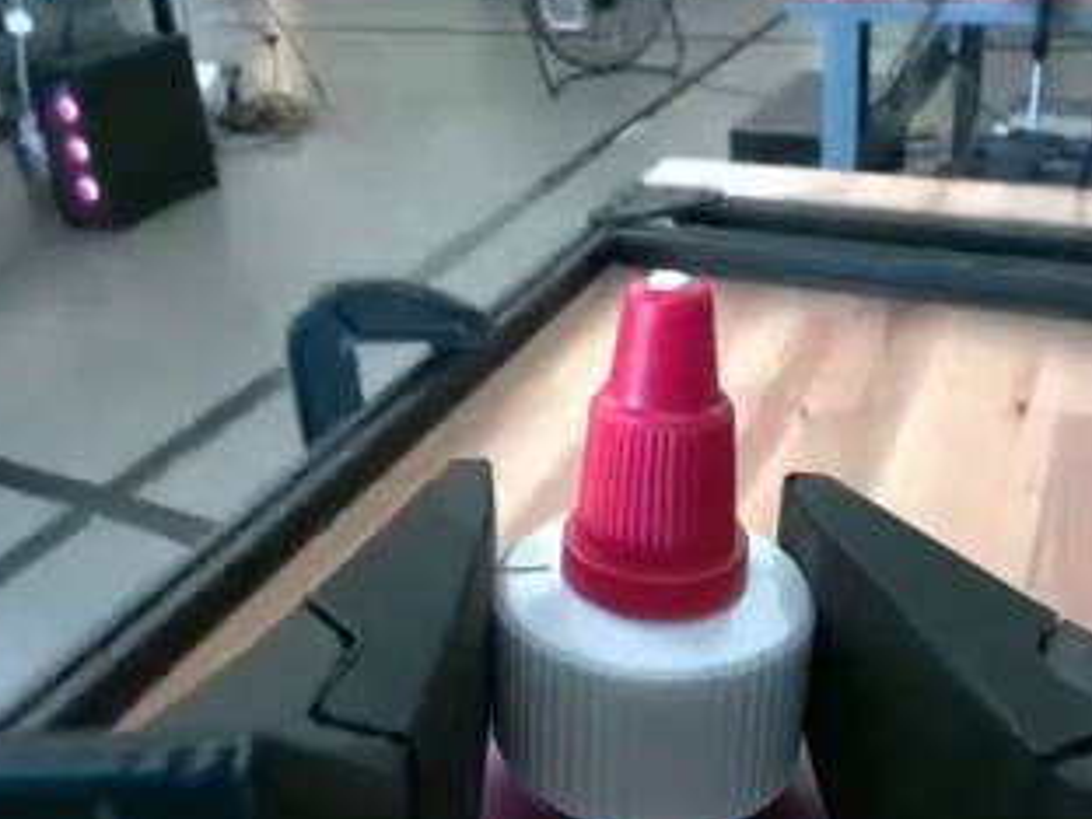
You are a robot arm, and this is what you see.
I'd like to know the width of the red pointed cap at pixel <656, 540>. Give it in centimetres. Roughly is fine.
1 centimetre
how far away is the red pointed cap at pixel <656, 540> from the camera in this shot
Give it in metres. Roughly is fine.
0.09 metres
